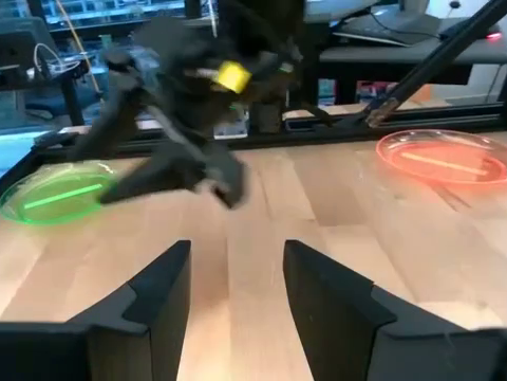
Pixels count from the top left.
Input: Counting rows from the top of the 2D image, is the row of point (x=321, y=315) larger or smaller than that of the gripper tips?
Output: larger
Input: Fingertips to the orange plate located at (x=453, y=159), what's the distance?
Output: 44.5 centimetres
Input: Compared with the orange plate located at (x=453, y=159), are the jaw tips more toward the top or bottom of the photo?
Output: bottom
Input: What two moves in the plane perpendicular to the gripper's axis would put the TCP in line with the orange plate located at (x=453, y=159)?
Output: right 30.3 centimetres and down 5.0 centimetres
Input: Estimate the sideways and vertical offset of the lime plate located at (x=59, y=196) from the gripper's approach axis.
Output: left 20.0 centimetres and down 9.9 centimetres
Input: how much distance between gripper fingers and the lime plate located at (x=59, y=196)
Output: 38.8 centimetres
